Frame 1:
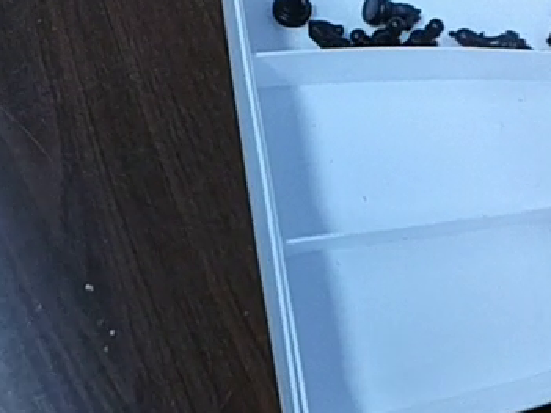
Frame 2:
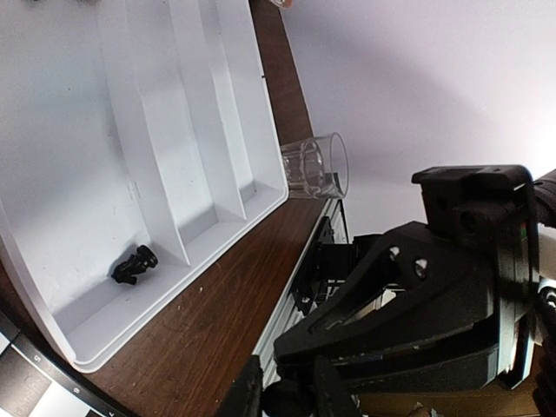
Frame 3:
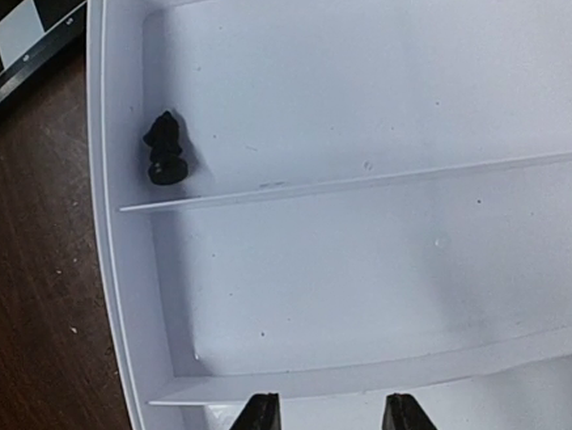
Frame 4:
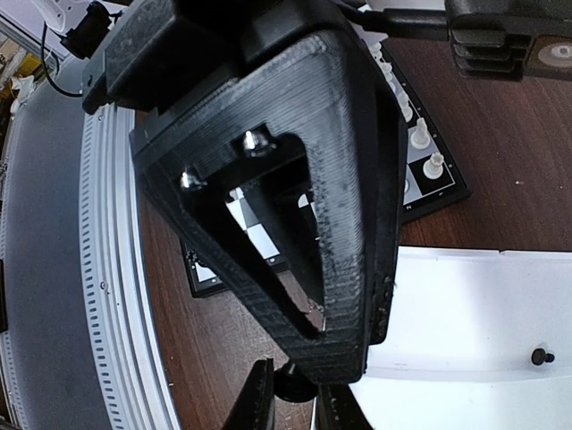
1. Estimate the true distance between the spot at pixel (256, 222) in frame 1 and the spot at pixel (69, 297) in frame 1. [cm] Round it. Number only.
9
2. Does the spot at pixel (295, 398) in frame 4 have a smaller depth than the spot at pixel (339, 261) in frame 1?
Yes.
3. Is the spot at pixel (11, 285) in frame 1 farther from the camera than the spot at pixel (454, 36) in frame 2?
No.
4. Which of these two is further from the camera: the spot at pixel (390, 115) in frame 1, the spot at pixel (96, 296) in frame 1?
spot at pixel (390, 115) in frame 1
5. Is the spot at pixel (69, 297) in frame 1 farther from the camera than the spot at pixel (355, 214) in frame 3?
Yes.
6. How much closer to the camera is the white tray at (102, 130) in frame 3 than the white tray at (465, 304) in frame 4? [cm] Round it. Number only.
6
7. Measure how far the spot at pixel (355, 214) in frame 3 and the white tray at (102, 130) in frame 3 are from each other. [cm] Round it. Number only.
11
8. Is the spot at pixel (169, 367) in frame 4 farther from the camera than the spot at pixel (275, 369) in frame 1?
Yes.
